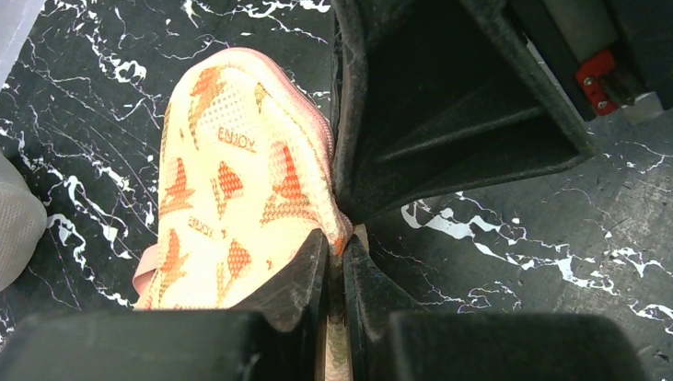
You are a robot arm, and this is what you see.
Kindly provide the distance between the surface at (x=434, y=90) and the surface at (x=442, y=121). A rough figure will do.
0.01 metres.

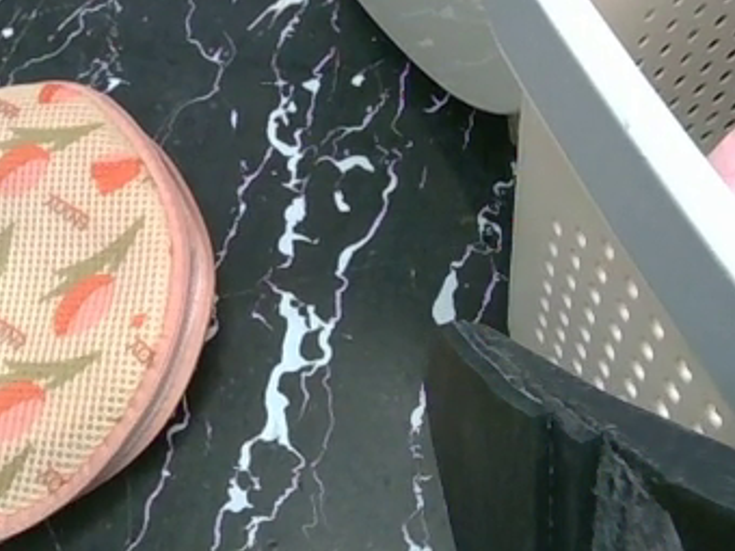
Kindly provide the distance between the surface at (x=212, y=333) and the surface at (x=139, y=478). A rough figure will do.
0.06 metres.

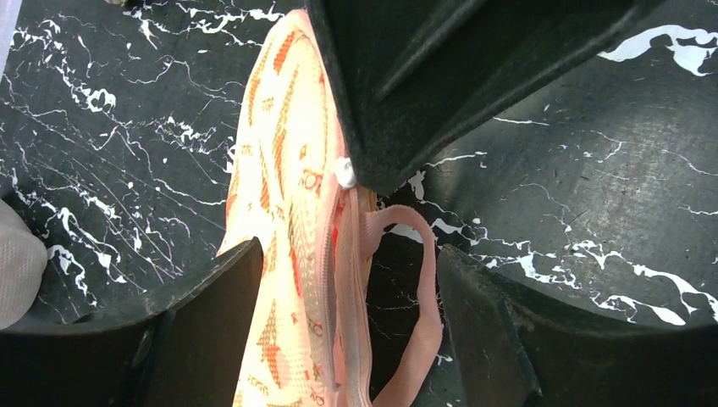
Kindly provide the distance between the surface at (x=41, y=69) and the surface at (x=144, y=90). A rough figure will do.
0.16 metres.

